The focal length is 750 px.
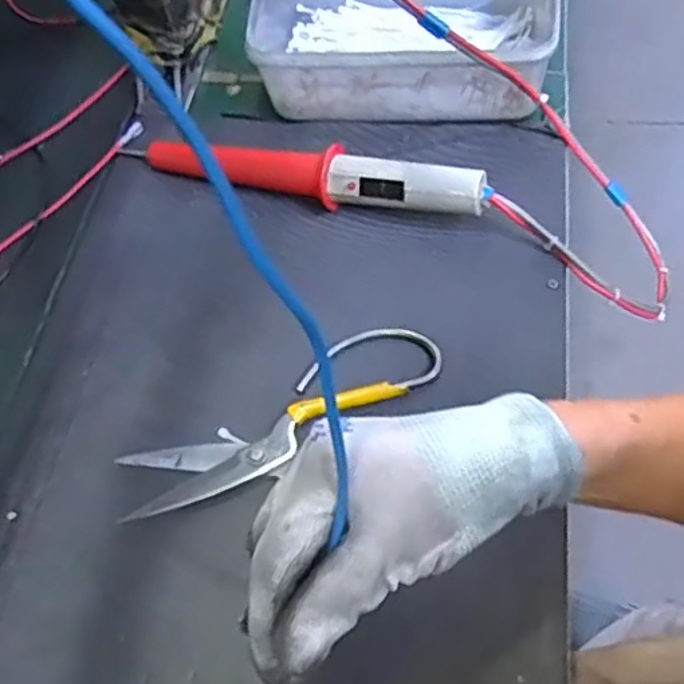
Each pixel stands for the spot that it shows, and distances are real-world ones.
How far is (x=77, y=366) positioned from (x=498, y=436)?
0.306m

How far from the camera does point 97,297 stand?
51.9cm

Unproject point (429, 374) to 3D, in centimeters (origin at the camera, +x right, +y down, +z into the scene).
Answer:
(5.4, 2.0, 45.4)

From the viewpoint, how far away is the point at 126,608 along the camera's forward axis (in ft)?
1.345

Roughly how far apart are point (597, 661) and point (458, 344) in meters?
0.207

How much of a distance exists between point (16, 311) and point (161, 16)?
0.247 metres

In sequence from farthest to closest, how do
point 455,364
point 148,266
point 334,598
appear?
point 148,266 → point 455,364 → point 334,598

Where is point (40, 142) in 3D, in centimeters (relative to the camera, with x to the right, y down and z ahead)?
(-23.8, -15.8, 62.5)

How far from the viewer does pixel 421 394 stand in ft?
1.476

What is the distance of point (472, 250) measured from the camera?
0.506 meters

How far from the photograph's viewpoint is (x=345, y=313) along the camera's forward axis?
48.6 centimetres

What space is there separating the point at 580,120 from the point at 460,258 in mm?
1213

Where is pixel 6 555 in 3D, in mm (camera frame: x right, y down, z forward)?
(-187, 120, 436)

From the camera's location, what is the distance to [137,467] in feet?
1.462

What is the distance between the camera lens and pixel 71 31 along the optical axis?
28.51 inches

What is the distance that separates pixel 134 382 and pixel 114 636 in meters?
0.152

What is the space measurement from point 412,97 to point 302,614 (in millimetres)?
397

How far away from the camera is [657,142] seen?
149.5cm

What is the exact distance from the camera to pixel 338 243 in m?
0.516

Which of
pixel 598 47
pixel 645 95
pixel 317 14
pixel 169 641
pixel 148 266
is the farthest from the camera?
pixel 598 47

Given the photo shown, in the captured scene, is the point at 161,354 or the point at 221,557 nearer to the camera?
the point at 221,557

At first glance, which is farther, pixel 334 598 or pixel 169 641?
pixel 169 641

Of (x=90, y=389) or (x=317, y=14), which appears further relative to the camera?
(x=317, y=14)
